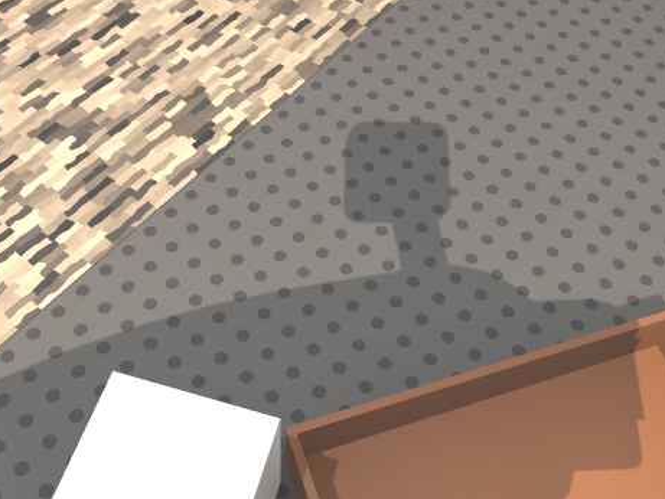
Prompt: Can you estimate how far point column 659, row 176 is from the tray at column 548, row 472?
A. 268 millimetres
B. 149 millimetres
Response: B.

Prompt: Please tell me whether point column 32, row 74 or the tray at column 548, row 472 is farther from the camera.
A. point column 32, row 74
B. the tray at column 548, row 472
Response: A.

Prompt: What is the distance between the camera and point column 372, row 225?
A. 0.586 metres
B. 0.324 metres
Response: B.

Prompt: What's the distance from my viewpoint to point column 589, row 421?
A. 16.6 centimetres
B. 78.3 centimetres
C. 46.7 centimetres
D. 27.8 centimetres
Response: D.

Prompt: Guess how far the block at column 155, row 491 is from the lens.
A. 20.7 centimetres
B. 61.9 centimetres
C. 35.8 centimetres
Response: A.

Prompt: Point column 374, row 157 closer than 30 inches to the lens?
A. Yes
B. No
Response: A.

